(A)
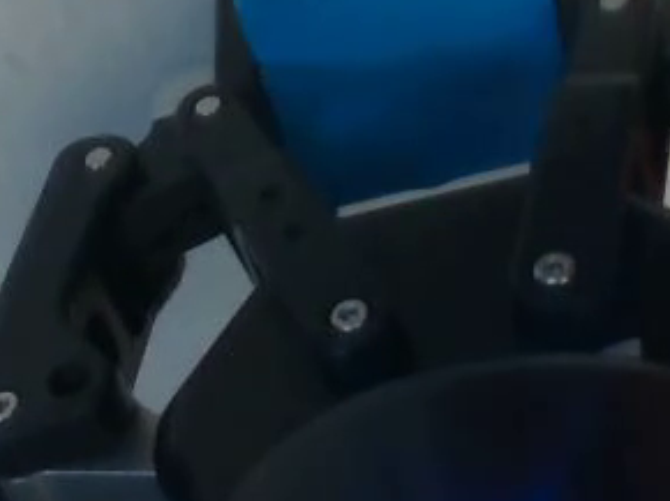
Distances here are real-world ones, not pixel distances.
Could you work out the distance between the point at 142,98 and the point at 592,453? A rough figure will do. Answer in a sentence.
Measured point to point, the point at 142,98 and the point at 592,453 are 8 in apart.
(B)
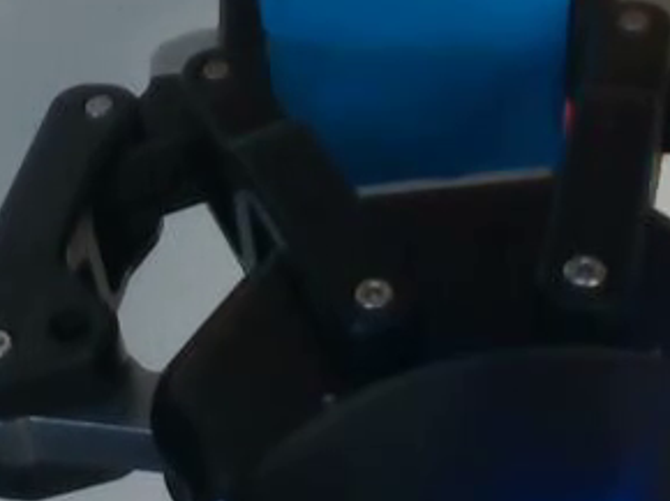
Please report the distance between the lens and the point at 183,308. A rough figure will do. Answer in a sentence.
In this image, the depth of the point at 183,308 is roughly 19 in.
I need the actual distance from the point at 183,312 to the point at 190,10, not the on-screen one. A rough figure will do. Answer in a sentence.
Measured point to point, the point at 183,312 and the point at 190,10 are 5 in apart.
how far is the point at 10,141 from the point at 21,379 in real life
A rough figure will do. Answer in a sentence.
The point at 21,379 and the point at 10,141 sit about 12 in from each other.
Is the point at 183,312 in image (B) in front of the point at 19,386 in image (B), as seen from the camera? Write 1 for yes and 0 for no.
0
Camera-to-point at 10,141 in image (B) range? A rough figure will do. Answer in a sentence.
Relative to the camera, the point at 10,141 in image (B) sits at a depth of 17 in.
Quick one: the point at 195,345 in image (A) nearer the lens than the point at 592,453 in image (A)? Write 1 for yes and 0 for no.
0
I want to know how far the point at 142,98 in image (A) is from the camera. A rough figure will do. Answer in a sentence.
Seen from the camera, the point at 142,98 in image (A) lies at a depth of 11 in.
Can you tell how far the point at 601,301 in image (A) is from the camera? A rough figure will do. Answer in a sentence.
The z-distance from the camera to the point at 601,301 in image (A) is 5 in.
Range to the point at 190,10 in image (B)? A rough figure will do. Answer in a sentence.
The camera sees the point at 190,10 in image (B) at a depth of 16 in.
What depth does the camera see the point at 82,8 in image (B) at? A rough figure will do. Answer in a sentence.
The camera is separated from the point at 82,8 in image (B) by 16 in.
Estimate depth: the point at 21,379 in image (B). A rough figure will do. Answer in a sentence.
From where the picture was taken, the point at 21,379 in image (B) is about 6 in away.
